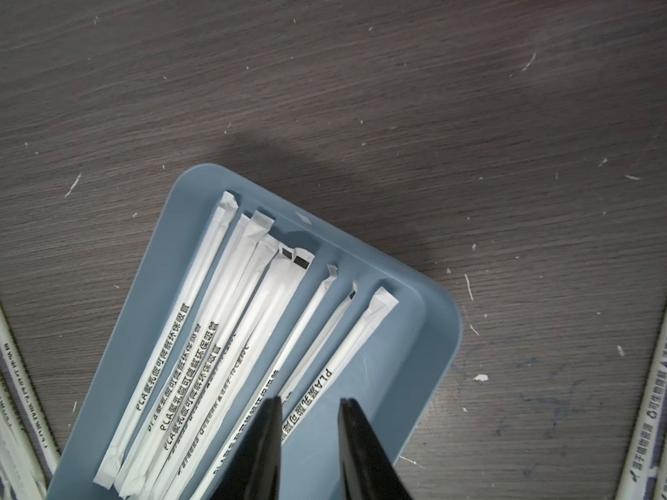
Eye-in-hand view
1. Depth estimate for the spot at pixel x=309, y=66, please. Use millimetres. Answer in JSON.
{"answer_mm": 194}
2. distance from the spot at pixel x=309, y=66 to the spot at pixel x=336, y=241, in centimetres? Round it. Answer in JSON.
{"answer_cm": 12}
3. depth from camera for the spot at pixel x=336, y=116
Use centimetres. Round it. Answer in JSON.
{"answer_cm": 19}
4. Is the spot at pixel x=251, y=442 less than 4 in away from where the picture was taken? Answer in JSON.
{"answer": true}
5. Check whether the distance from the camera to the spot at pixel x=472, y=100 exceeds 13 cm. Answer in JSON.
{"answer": true}
